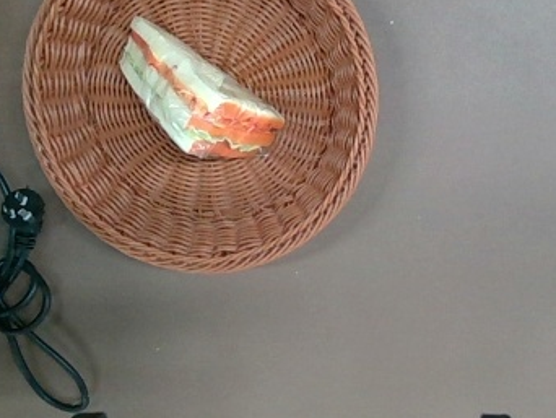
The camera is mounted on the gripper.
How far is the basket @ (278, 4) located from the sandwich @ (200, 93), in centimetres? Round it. ~14 cm
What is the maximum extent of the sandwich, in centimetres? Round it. ~14 cm
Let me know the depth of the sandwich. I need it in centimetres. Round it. ~46 cm
